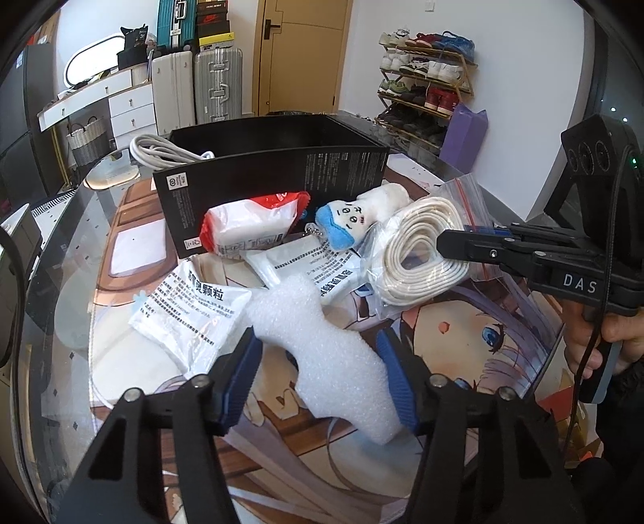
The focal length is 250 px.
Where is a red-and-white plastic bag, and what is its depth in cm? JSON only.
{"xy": [258, 222], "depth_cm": 13.8}
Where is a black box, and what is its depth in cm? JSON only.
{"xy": [314, 153], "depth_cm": 15.9}
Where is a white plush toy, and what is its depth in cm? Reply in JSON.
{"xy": [345, 222], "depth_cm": 16.9}
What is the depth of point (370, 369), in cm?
10.2
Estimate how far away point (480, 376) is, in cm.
12.7
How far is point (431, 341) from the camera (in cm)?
14.6
